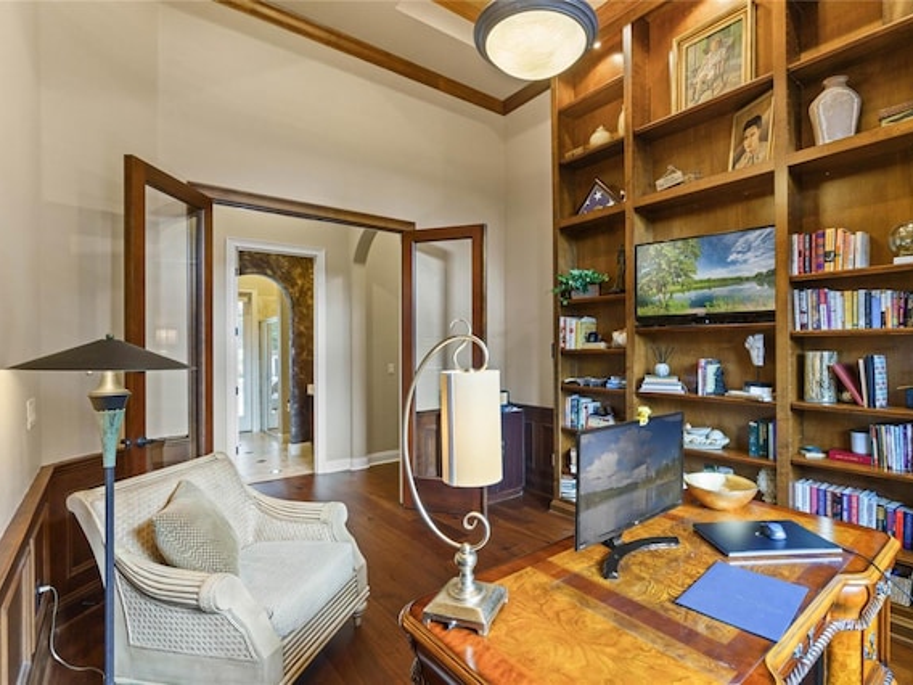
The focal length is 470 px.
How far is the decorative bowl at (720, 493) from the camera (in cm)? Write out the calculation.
Edges: (685, 484), (758, 491)
True span ~ 27.7 cm
Span in the image = sqrt((758 - 685)**2 + (491 - 484)**2) = 73 px
Distance = focal length * true span / span in the image = 470 * 27.7 / 73 = 178.3 cm
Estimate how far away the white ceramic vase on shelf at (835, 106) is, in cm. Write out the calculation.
Edges: (835, 75), (835, 141)
True span ~ 34.2 cm
Span in the image = 141 - 75 = 66 px
Distance = focal length * true span / span in the image = 470 * 34.2 / 66 = 243.5 cm
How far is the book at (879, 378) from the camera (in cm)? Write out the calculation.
Edges: (879, 354), (881, 408)
True span ~ 26.8 cm
Span in the image = sqrt((881 - 879)**2 + (408 - 354)**2) = 54 px
Distance = focal length * true span / span in the image = 470 * 26.8 / 54 = 233.3 cm
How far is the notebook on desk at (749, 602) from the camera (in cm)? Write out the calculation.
Edges: (695, 580), (795, 618)
True span ~ 26.2 cm
Span in the image = sqrt((795 - 695)**2 + (618 - 580)**2) = 107 px
Distance = focal length * true span / span in the image = 470 * 26.2 / 107 = 115.1 cm
